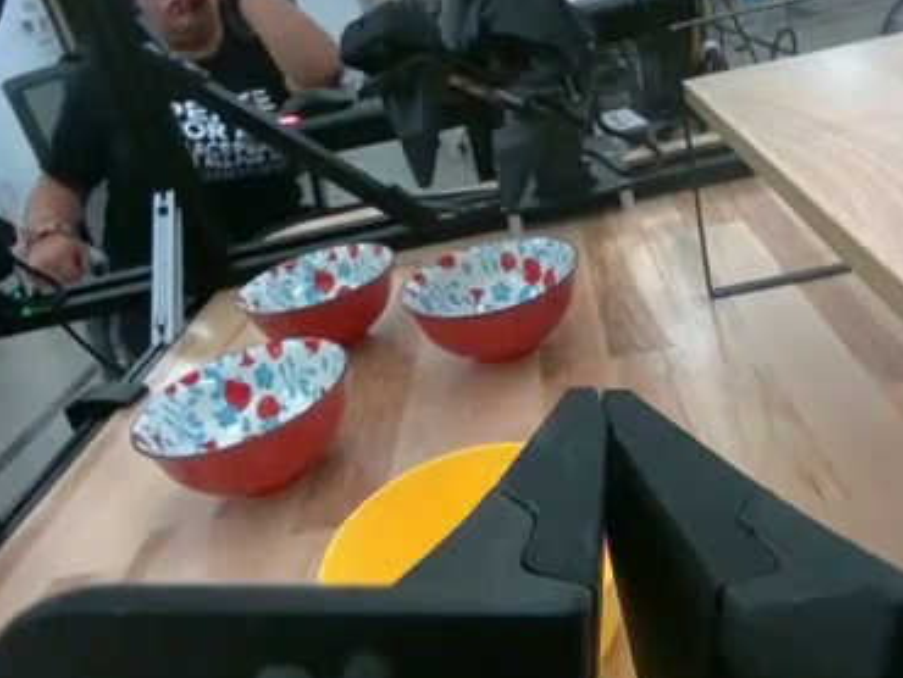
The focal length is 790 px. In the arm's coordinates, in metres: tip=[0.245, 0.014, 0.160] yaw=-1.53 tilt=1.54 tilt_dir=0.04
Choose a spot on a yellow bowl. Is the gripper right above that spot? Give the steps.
Yellow bowl: at (425, 503)
Where the gripper would land: (631, 630)
Offset right in the image ≈ -0.078 m
Offset up in the image ≈ 0.183 m
Image right, in the arm's axes = (cos(yaw), sin(yaw)) = (cos(-1.53), sin(-1.53)) = (0.041, -0.999)
Image up, in the arm's axes = (-sin(yaw), cos(yaw)) = (0.999, 0.041)
Move = offset right · image right + offset up · image up = -0.078 · (0.041, -0.999) + 0.183 · (0.999, 0.041) = (0.180, 0.085) m
New position = tip + move = (0.245, 0.014) + (0.180, 0.085) = (0.425, 0.099) m
Length of the move = √(0.180² + 0.085²) = 0.199 m
Lined up (within 0.02 m)? 0.199 ≥ 0.02, so no
